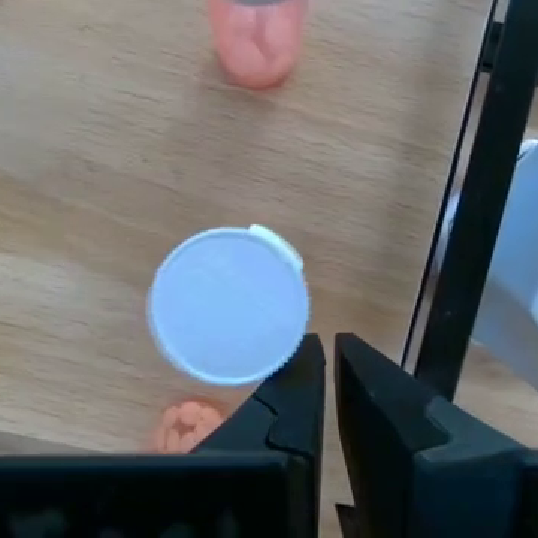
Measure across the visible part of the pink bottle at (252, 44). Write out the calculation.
Physical span ≈ 2.3 cm
Endpoints: (215, 44), (301, 44)
Span in pixels = 301 - 215 = 86 px
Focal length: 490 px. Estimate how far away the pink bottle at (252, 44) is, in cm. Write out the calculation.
Distance = focal length × physical span / span in pixels = 490 × 2.3 / 86 = 13.1 cm
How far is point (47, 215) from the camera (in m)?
0.139
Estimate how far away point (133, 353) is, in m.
0.141
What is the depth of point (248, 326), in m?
0.080
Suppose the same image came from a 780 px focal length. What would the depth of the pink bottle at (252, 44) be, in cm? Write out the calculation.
Distance = focal length × physical span / span in pixels = 780 × 2.3 / 86 = 20.9 cm
